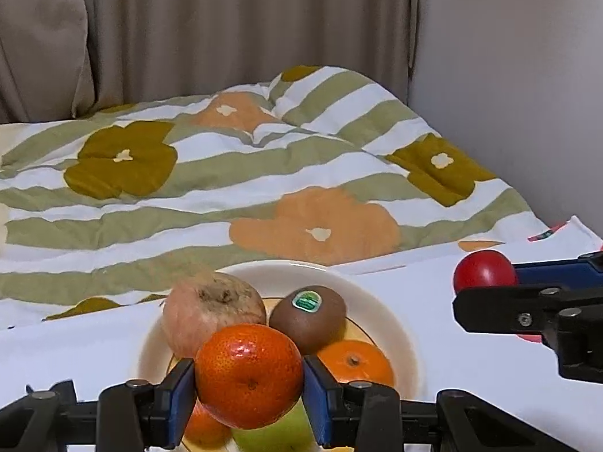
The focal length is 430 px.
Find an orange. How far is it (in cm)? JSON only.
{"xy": [249, 368], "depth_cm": 13.5}
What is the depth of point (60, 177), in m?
0.864
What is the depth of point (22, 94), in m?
1.025
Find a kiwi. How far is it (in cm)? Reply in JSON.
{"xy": [309, 316], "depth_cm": 29.7}
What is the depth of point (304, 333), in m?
0.294
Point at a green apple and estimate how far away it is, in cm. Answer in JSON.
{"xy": [281, 448], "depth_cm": 23.0}
